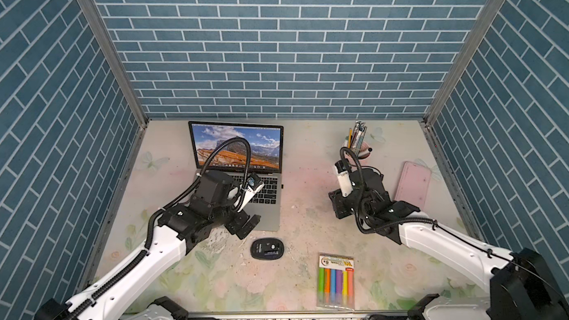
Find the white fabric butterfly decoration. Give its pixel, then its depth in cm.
(148, 162), 109.9 cm
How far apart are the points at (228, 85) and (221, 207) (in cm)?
59.5
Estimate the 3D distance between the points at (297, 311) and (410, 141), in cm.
76.3
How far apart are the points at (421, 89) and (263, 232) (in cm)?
80.9
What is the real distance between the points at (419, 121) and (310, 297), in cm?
84.1
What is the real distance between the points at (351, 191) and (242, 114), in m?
0.685
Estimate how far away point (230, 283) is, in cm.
83.4
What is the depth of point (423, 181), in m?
1.022
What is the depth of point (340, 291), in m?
0.815
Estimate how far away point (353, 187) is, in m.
0.685
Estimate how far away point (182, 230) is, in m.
0.542
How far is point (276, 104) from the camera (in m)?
1.223
